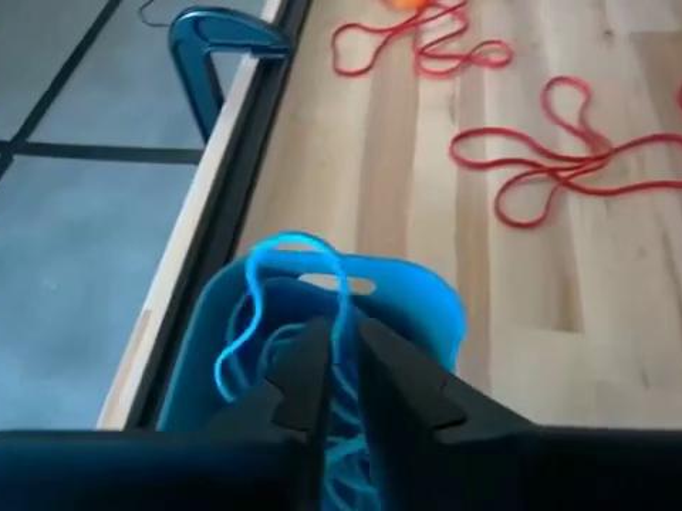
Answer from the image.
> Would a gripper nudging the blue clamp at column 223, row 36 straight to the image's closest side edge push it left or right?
left
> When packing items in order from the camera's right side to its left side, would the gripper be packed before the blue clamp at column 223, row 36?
yes
